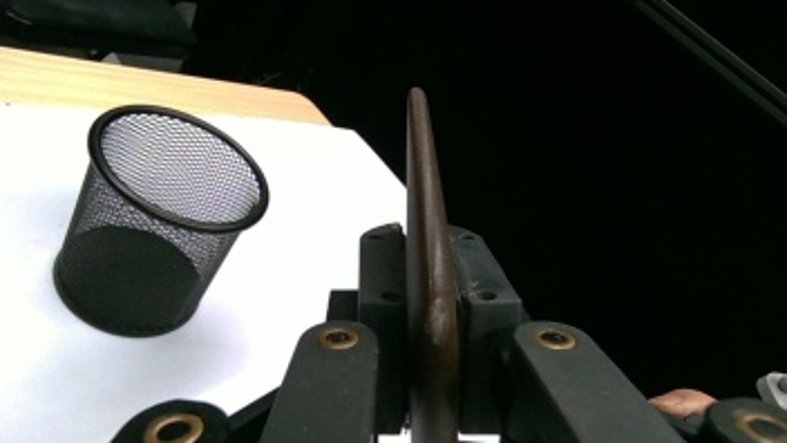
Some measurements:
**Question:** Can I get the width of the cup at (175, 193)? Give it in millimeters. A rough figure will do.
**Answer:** 75

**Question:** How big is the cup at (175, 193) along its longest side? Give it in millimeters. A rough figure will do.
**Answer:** 127

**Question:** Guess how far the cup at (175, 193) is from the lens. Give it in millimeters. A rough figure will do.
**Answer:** 291

